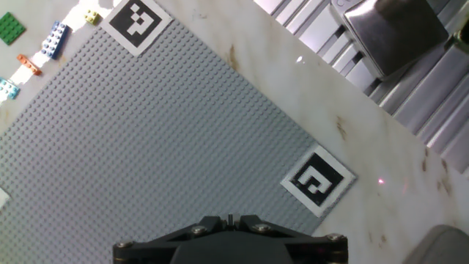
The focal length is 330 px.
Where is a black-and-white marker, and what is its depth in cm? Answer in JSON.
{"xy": [318, 180], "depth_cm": 42.6}
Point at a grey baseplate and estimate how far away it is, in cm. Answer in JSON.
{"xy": [149, 145], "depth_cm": 42.8}
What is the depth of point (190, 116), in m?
0.432
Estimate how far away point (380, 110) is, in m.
0.434
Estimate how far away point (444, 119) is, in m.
0.437
